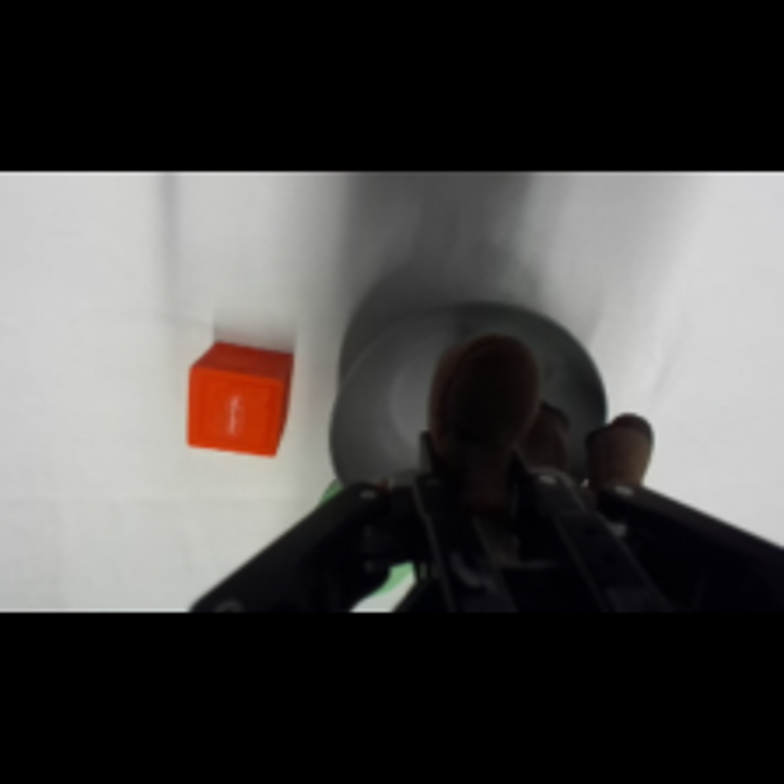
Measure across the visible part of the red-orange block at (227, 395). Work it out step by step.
Actual span ≈ 5.6 cm
Opposite edges: (191, 391), (285, 403)
Span in the image = √((285 - 191)² + (403 - 391)²) = 95 px
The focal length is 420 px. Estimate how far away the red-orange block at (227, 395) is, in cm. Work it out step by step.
Distance = focal length · actual span / span in the image = 420 · 5.6 / 95 = 24.8 cm
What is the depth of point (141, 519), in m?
0.343
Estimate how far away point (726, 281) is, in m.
0.302
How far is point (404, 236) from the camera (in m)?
0.276
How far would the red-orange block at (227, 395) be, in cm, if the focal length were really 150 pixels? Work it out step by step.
Distance = focal length · actual span / span in the image = 150 · 5.6 / 95 = 8.8 cm
